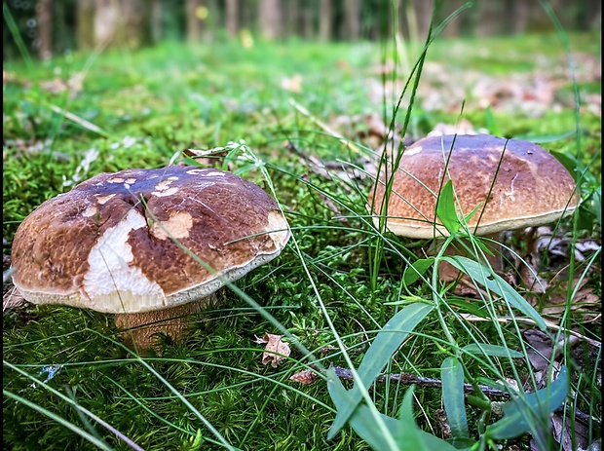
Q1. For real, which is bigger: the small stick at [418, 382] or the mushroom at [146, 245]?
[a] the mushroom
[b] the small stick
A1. a

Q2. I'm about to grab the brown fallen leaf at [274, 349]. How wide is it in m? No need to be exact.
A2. 0.02 m

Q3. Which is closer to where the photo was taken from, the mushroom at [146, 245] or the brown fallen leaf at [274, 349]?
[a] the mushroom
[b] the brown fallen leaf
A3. a

